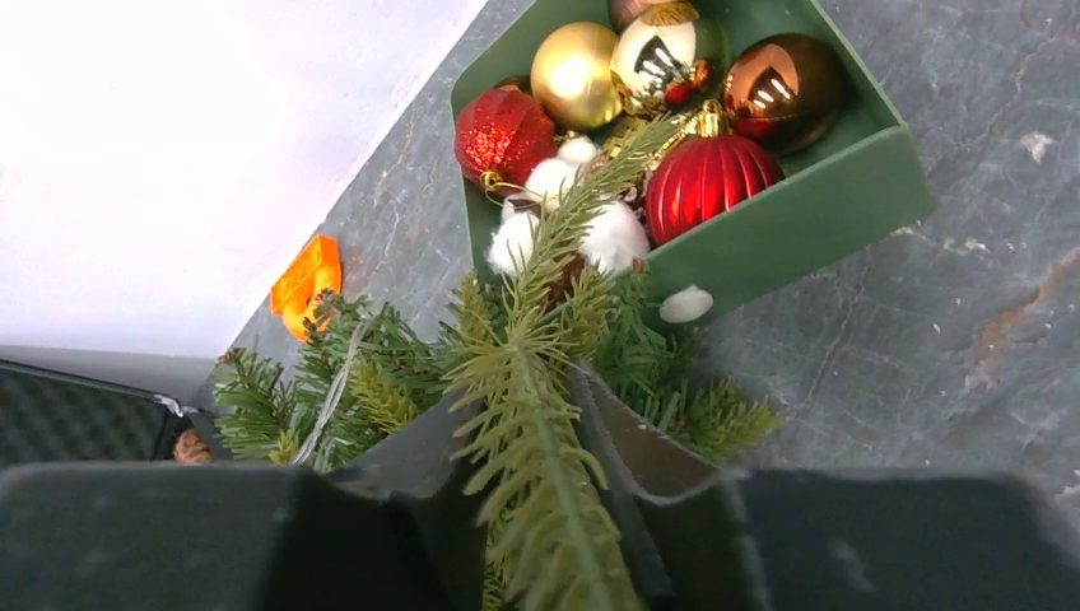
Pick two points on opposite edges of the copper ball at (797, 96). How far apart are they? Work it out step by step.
True size ≈ 4.6 cm
Endpoints: (733, 64), (835, 116)
Size in the image = √((835 - 733)² + (116 - 64)²) = 114 px
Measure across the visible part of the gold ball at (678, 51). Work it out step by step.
True size ≈ 5.1 cm
Endpoints: (616, 74), (725, 35)
Size in the image = √((725 - 616)² + (74 - 35)²) = 116 px
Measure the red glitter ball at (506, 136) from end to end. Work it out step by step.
True size ≈ 5.3 cm
Endpoints: (455, 140), (554, 134)
Size in the image = √((554 - 455)² + (140 - 134)²) = 99 px
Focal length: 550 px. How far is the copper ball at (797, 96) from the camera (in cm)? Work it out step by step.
Depth = focal length × true size / size in the image = 550 × 4.6 / 114 = 22.2 cm
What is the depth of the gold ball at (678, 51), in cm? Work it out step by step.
Depth = focal length × true size / size in the image = 550 × 5.1 / 116 = 24.2 cm
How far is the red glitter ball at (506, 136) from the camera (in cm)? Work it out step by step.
Depth = focal length × true size / size in the image = 550 × 5.3 / 99 = 29.4 cm
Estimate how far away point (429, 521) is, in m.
0.062
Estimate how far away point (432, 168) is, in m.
0.451
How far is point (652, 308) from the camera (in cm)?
22.4
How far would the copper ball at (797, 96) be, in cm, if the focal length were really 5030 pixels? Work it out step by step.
Depth = focal length × true size / size in the image = 5030 × 4.6 / 114 = 203.0 cm
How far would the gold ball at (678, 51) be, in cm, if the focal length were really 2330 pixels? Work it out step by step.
Depth = focal length × true size / size in the image = 2330 × 5.1 / 116 = 102.4 cm
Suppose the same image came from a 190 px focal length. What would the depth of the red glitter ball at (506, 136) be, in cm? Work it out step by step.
Depth = focal length × true size / size in the image = 190 × 5.3 / 99 = 10.2 cm
